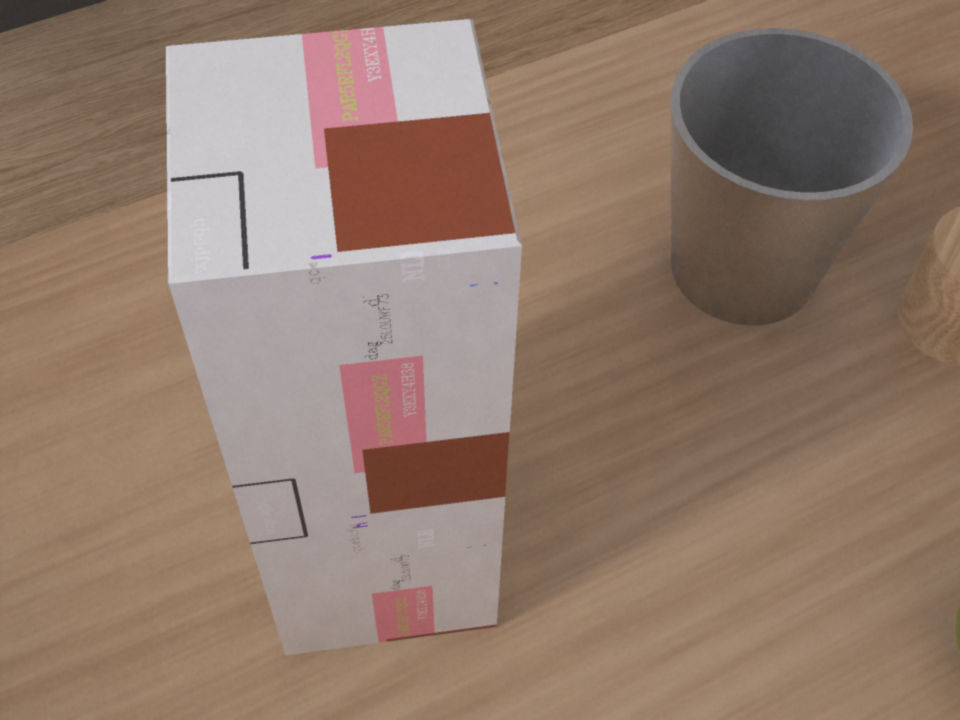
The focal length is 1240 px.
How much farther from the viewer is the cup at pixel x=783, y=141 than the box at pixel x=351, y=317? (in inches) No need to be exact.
8

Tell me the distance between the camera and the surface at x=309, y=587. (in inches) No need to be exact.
14

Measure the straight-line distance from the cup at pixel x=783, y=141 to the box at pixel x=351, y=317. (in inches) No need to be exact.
10

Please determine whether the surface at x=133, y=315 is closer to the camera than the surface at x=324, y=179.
nope

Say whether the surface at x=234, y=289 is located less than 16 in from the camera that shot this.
yep

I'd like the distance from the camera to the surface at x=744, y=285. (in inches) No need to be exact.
17

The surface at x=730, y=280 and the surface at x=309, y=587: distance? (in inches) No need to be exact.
7

